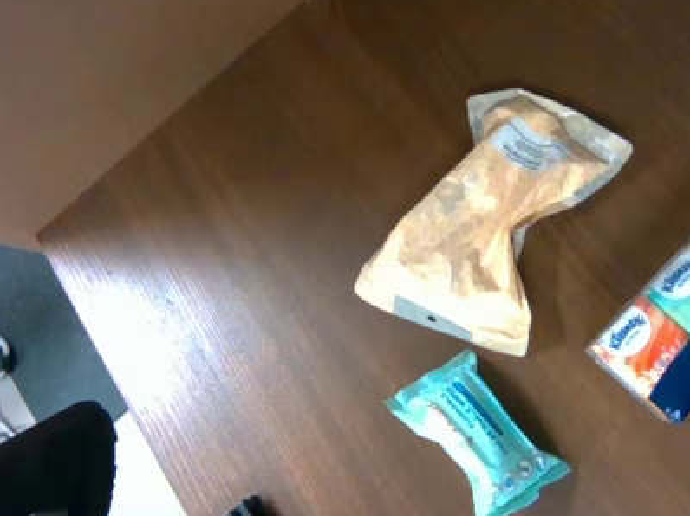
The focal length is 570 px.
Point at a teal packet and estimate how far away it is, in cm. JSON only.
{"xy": [449, 407], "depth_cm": 40.8}
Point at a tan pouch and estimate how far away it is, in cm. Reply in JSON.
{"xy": [437, 277], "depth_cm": 44.8}
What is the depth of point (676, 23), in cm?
48.0
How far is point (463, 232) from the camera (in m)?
0.452
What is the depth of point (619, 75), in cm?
48.0
